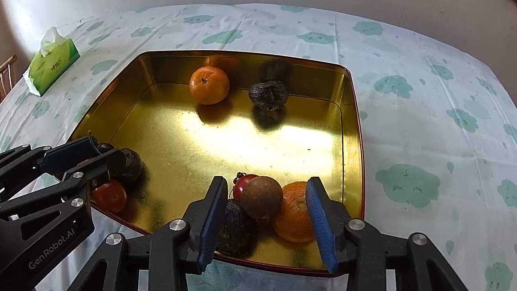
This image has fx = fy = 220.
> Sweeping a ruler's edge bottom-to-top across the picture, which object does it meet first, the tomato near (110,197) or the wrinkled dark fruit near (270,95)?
the tomato
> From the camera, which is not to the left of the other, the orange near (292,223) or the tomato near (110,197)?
the orange
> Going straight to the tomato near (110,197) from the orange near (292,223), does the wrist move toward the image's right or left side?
left
